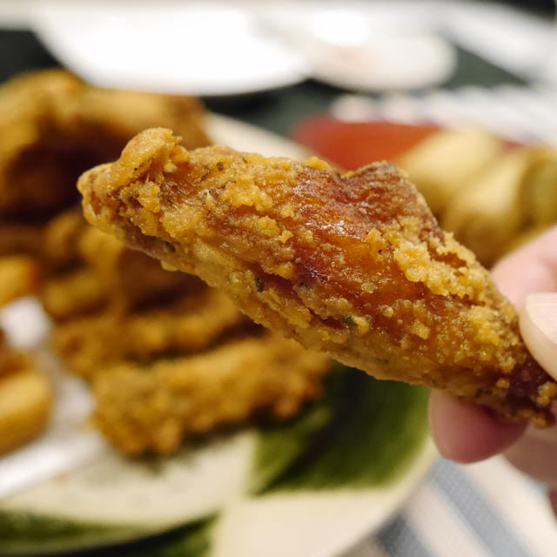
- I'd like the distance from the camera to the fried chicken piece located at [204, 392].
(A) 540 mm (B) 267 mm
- (B) 267 mm
